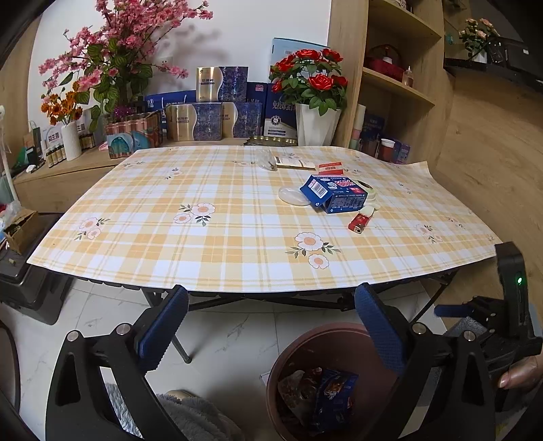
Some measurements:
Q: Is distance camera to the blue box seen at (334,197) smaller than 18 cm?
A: No.
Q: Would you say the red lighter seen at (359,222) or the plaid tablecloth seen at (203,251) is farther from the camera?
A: red lighter
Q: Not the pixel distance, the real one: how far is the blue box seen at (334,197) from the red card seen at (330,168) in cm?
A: 15
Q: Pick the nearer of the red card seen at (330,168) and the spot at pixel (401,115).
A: red card seen at (330,168)
